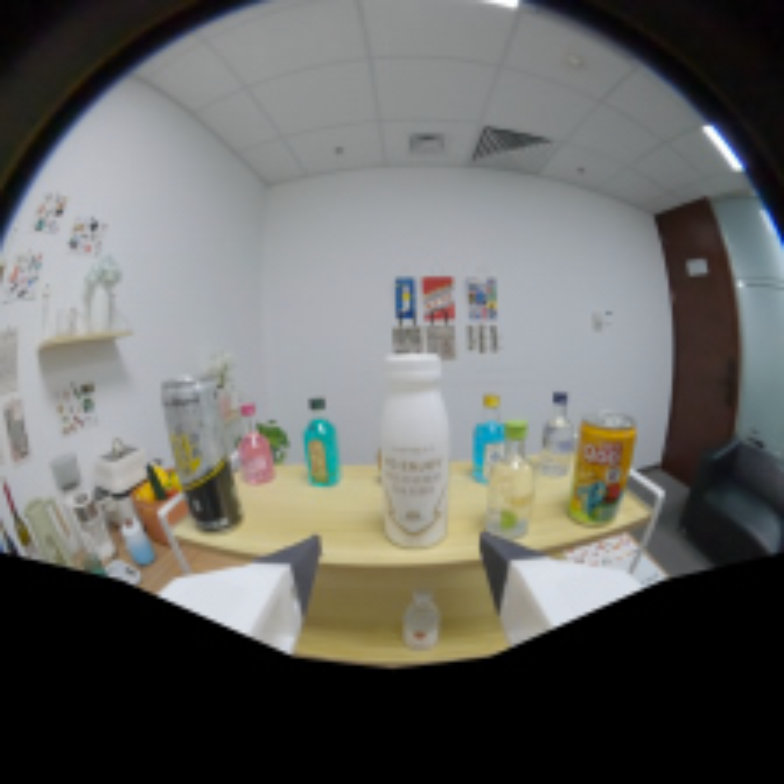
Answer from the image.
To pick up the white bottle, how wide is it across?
1.9 in
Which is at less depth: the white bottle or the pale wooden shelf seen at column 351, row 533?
The white bottle
